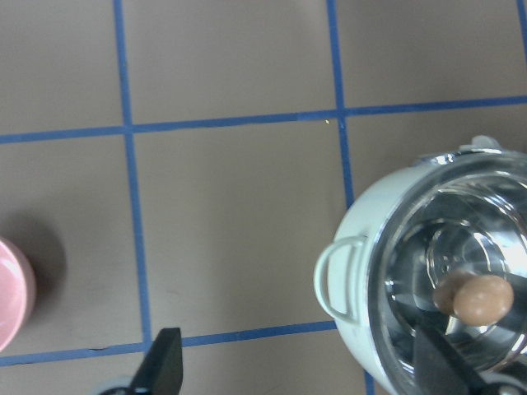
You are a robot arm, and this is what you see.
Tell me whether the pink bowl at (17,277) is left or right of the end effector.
left
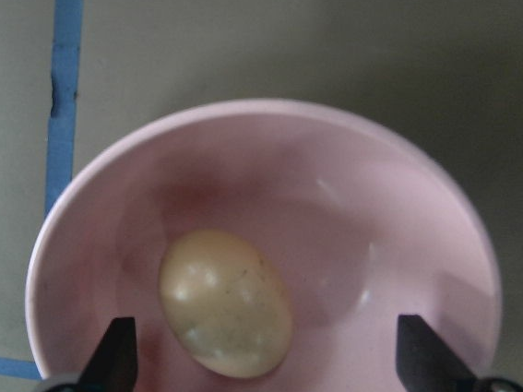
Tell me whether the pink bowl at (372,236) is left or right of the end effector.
right
